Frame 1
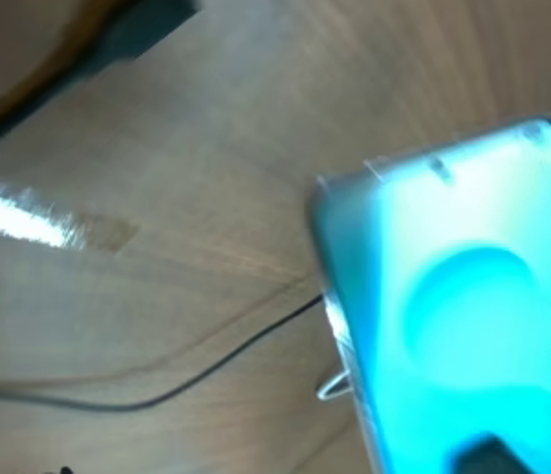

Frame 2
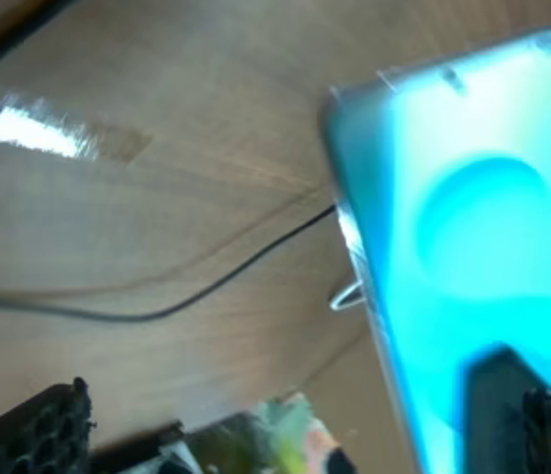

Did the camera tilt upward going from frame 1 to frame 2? no
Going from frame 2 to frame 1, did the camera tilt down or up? up
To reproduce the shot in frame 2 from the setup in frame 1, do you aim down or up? down
